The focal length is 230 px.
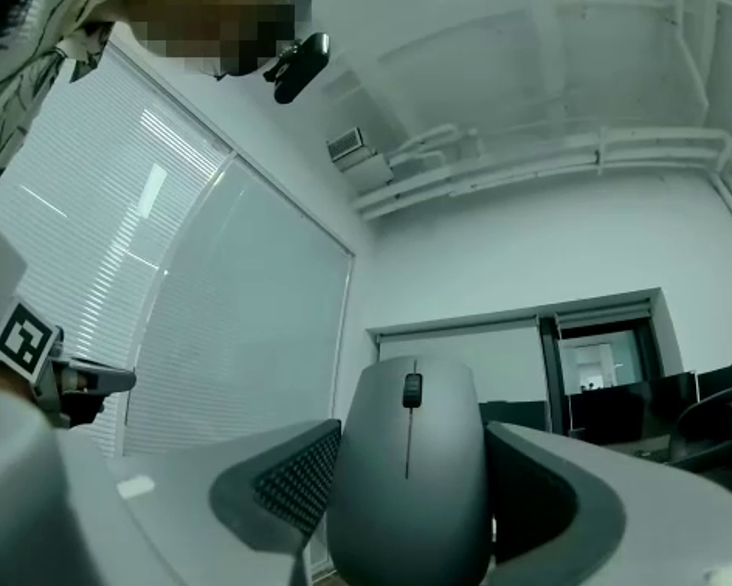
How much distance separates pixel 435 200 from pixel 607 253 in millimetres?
1551

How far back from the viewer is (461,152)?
1.702 m

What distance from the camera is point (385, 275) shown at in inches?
81.61

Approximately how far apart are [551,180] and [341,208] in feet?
5.882

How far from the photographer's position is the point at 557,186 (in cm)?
143.7

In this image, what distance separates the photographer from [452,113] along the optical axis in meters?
1.780

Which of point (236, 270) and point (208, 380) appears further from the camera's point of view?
point (236, 270)

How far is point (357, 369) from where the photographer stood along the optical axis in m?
1.765

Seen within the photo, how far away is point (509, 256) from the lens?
1.451 m

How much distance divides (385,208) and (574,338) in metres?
1.858

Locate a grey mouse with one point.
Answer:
(411, 479)

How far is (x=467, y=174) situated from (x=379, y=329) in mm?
1431

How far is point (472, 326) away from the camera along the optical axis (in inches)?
61.14

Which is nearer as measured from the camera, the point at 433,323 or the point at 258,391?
the point at 258,391

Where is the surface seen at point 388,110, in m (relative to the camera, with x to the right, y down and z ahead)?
(0.142, -1.708, 1.920)

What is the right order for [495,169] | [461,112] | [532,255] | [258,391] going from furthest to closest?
[461,112] > [495,169] > [532,255] > [258,391]

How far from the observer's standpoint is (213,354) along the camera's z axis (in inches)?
39.81

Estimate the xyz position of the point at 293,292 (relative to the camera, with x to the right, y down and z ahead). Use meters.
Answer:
(-0.448, -0.008, 1.467)
